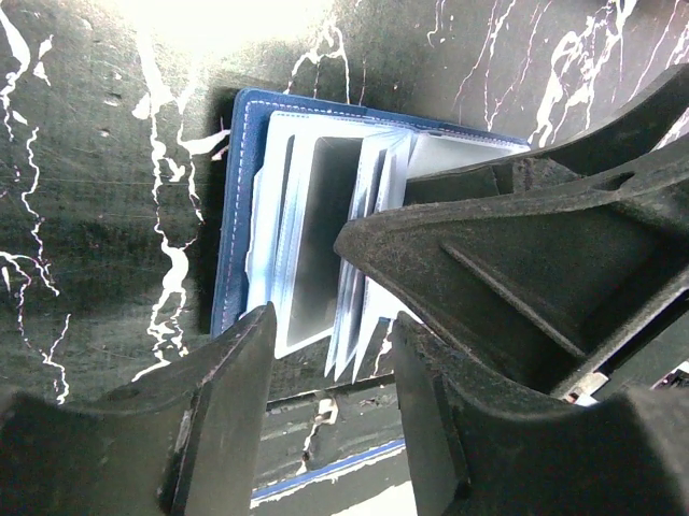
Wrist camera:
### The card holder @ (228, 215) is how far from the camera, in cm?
15.8 cm.

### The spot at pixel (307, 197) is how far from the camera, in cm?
17.2 cm.

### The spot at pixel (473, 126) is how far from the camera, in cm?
21.2 cm.

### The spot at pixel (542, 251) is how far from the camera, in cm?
11.7 cm.

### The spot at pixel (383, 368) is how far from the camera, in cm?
26.3 cm.

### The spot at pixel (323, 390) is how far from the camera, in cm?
24.7 cm.

